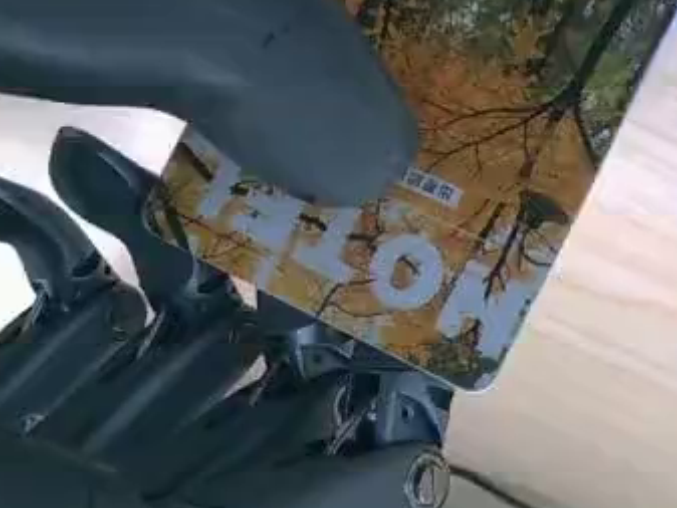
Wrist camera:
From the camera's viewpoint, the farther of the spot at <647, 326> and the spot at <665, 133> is the spot at <647, 326>.
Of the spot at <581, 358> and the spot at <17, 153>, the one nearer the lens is the spot at <581, 358>.
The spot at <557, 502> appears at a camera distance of 36.9cm.
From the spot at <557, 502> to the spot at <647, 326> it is 14.5cm.
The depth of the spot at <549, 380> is 29.8cm.
